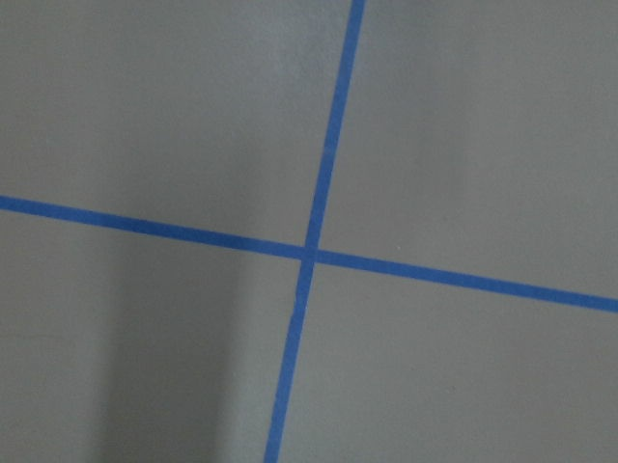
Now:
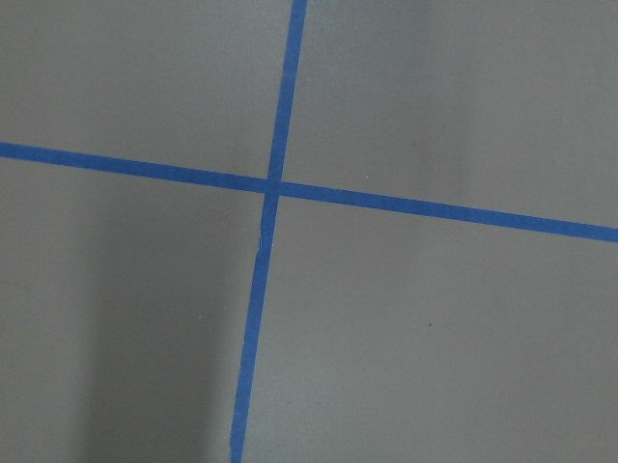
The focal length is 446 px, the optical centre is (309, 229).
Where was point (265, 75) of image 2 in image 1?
[306, 150]
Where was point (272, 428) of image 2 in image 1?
out of view
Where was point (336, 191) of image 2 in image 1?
[368, 260]
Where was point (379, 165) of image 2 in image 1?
[409, 237]
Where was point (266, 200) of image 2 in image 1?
[302, 265]
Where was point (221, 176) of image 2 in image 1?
[262, 242]
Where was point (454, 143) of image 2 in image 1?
[480, 219]
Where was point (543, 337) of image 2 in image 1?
[557, 405]
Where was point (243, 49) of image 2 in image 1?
[288, 125]
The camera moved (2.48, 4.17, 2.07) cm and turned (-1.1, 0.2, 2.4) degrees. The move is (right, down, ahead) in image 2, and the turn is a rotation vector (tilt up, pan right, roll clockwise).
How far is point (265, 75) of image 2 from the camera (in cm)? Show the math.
Same point in image 1: (306, 150)
Lens distortion: small
With the camera's turn undone = (306, 150) rotated by (1.1, -0.2, -2.4) degrees = (301, 141)
Disparity in y = 141 - 75 = 66 px
Pixels from centre = 141 - 229 = -88 px
Depth = (focal length * move down - pixels from centre * move ahead) / disparity = (446 * 4.17 - (-88) * 2.07) / 66 = (1859.82 - (-182.16)) / 66 = 2041.98 / 66 = 30.9 cm
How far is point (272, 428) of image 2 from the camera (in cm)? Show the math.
Same point in image 1: out of view, so can't triangulate
Depth: about 31.2 cm
